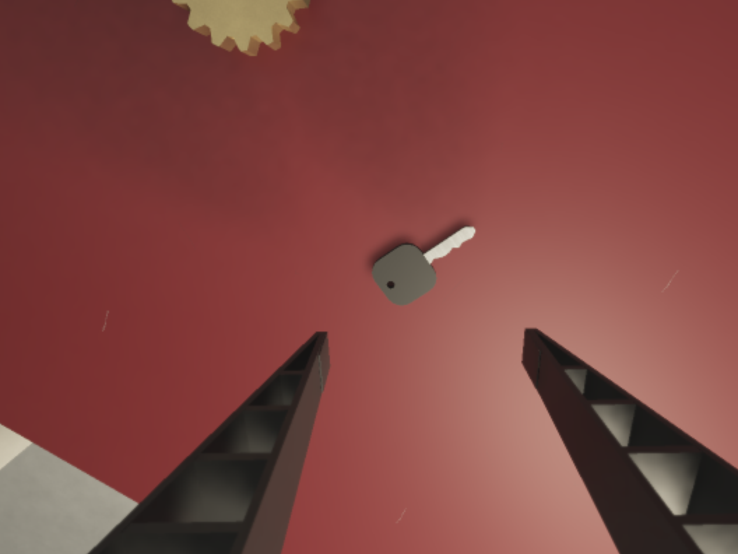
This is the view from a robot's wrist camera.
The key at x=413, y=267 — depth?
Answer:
193 mm
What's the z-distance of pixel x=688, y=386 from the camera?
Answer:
206 mm
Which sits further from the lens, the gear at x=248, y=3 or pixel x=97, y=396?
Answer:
Pixel x=97, y=396
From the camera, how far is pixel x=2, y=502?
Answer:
1419 mm
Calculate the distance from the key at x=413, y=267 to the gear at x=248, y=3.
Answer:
128 mm
